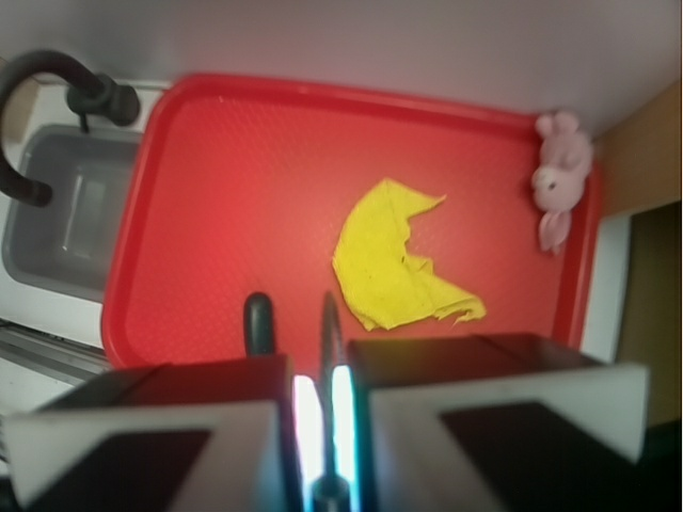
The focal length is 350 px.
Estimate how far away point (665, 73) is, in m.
0.200
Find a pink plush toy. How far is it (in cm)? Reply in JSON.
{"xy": [558, 180], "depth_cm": 25.8}
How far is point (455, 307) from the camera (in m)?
0.281
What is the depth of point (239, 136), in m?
0.323
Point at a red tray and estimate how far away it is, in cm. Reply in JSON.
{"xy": [254, 168], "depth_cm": 31.9}
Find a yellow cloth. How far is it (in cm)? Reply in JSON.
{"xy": [392, 288], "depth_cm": 27.3}
